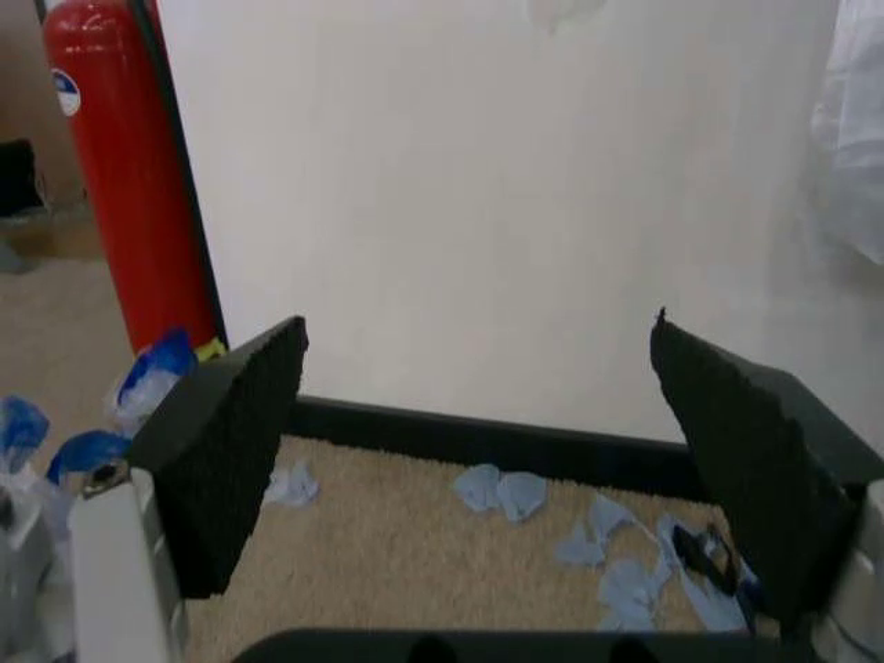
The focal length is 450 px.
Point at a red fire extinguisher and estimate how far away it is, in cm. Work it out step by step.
Position in the image: (125, 178)
Edges: (87, 186), (180, 158)
Apparent size = √((180 − 87)² + (186 − 158)²) = 97 px
True size ≈ 11.3 cm
Depth = focal length × true size ÷ apparent size = 450 × 11.3 ÷ 97 = 52.4 cm
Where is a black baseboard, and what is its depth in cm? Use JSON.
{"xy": [484, 445], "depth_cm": 52.5}
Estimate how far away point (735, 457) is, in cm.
9.5
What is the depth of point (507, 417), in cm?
51.7
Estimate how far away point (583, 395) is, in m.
0.482
